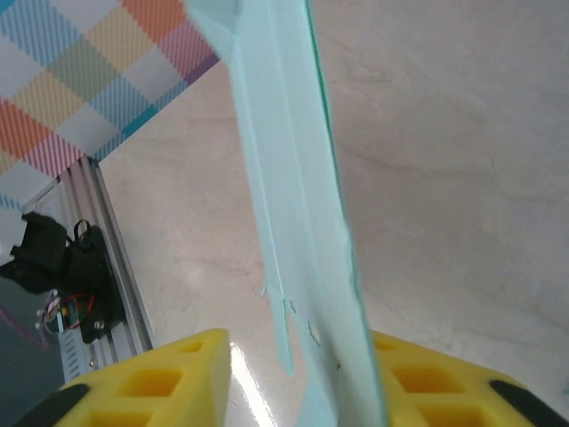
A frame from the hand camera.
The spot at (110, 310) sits 49.2 centimeters from the camera.
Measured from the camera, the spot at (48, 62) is 59.2 centimeters away.
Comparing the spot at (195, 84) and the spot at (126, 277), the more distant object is the spot at (195, 84).
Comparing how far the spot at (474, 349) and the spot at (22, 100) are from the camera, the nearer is the spot at (474, 349).
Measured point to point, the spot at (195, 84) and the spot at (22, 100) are 30.1 centimeters apart.
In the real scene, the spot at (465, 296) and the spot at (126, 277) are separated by 44.9 centimeters, point to point.
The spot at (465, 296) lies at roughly 33.3 centimeters from the camera.
